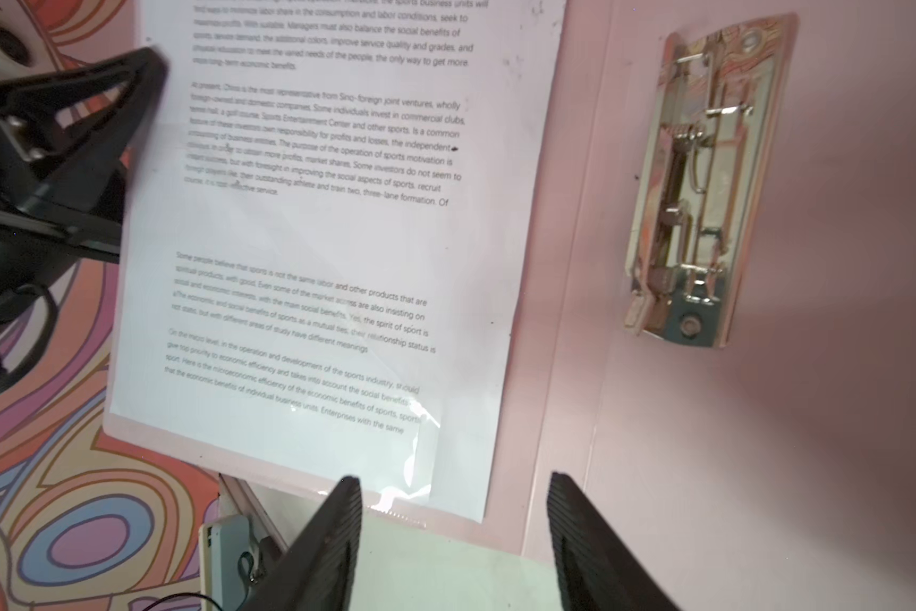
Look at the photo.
sideways offset the metal clip vs gripper
Measure in cm. 8.6 centimeters right
What's the depth to the metal clip in cm? ~11.5 centimeters
From what the wrist cam shows, up or down to be dead-on the metal clip? up
